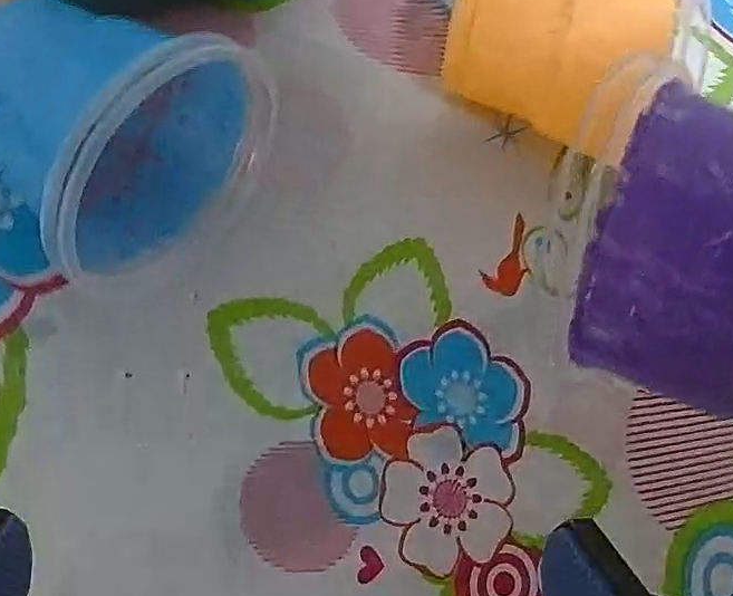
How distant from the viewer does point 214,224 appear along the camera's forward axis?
215 millimetres

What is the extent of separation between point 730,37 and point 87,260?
31.7cm

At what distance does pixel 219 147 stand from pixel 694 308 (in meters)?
0.151

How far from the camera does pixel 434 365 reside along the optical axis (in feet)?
0.696

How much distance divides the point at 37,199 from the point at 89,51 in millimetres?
41

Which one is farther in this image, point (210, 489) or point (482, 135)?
point (482, 135)

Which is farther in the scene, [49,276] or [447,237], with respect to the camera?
[447,237]

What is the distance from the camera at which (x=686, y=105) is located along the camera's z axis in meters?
0.123

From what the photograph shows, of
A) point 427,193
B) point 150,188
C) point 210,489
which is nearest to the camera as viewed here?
point 210,489

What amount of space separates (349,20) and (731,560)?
247 millimetres

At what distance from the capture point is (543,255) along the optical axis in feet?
0.762

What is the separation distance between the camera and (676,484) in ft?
0.697

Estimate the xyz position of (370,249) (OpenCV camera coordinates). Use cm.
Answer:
(0.2, -1.6, 22.2)

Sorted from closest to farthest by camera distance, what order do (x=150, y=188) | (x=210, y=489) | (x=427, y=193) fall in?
(x=210, y=489)
(x=150, y=188)
(x=427, y=193)

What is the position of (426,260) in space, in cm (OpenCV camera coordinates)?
(2.0, -1.2, 22.4)

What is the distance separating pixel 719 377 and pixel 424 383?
0.341 ft

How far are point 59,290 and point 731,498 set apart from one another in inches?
9.47

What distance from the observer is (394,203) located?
229 millimetres

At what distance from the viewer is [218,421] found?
7.65 inches

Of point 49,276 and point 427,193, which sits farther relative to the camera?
point 427,193

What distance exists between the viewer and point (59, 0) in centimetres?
19.5

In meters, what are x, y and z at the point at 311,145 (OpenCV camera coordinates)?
(-0.018, -0.052, 0.232)

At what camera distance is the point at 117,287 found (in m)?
0.203
